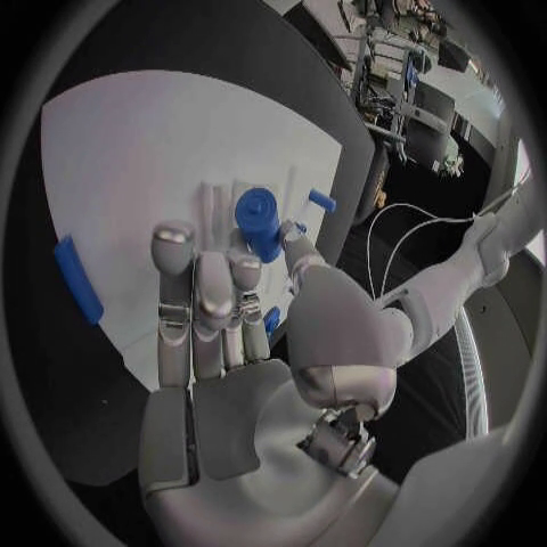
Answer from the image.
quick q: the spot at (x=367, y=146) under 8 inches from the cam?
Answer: No.
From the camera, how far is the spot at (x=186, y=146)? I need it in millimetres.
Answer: About 85 millimetres.
